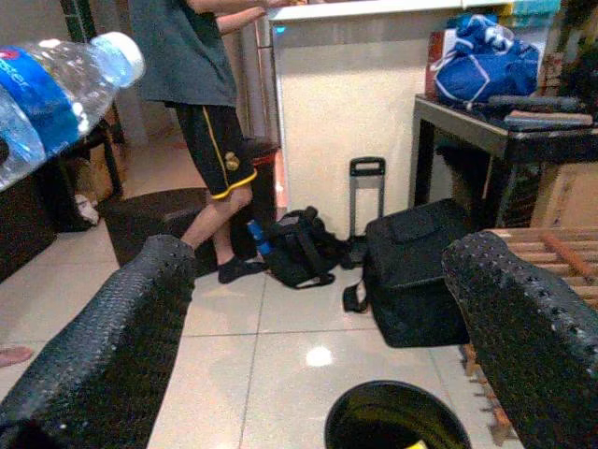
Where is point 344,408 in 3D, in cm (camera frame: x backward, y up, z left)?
(-70.4, -35.7, -8.9)

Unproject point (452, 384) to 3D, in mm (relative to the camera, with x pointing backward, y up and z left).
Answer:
(-977, -436, -406)

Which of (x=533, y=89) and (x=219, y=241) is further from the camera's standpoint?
(x=219, y=241)

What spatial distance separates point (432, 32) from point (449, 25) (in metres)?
0.073

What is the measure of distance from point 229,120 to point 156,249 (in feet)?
3.837

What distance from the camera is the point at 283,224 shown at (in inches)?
55.92

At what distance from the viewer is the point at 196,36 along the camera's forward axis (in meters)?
1.071

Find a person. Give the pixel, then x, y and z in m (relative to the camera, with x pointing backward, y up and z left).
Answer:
(192, 84), at (-1.110, 0.387, 0.306)

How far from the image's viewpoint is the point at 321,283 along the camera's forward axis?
1397mm

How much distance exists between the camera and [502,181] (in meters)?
0.845

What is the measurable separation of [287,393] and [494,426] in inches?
19.65

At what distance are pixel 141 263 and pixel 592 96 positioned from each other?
1204 mm

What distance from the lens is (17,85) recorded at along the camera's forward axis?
0.176 metres

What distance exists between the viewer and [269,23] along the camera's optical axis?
52.79 inches

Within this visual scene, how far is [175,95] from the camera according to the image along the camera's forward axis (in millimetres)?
1129

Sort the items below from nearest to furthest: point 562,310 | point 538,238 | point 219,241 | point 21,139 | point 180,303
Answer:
point 562,310 → point 180,303 → point 21,139 → point 538,238 → point 219,241

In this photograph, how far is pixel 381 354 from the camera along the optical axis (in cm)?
108.0

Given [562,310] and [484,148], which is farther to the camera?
[484,148]
